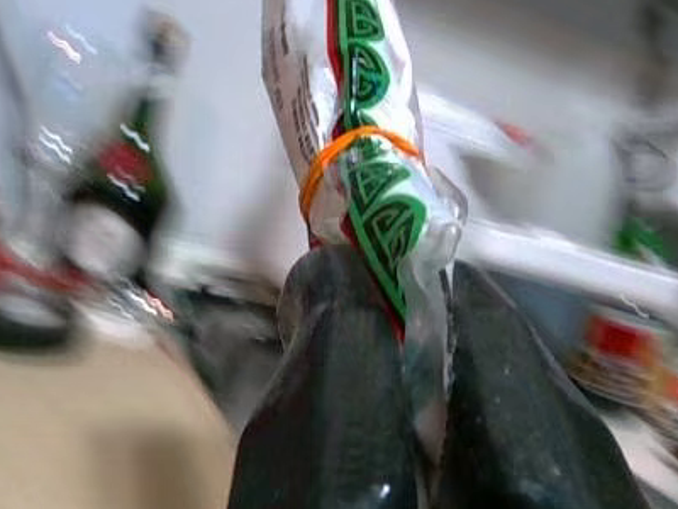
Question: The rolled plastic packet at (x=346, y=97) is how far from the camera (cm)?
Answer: ~11.0 cm

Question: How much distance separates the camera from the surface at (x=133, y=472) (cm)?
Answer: ~24.3 cm

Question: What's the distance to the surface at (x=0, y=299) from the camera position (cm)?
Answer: ~38.1 cm

